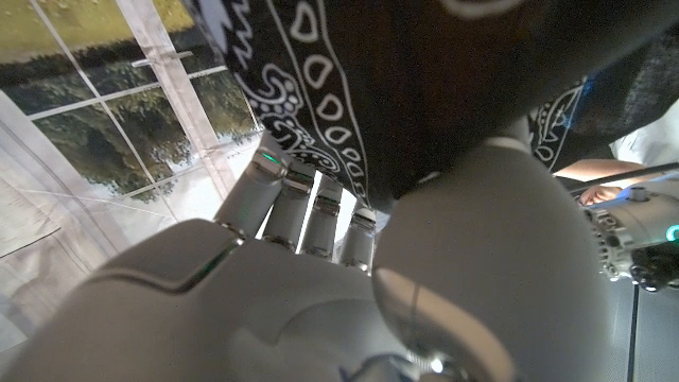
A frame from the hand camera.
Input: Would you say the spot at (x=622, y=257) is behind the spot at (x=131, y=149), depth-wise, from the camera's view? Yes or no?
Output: no
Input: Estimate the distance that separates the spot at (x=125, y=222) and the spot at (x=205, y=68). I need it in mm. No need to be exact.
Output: 271
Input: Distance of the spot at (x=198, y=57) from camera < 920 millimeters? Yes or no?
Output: yes
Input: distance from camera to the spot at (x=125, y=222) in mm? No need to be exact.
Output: 392
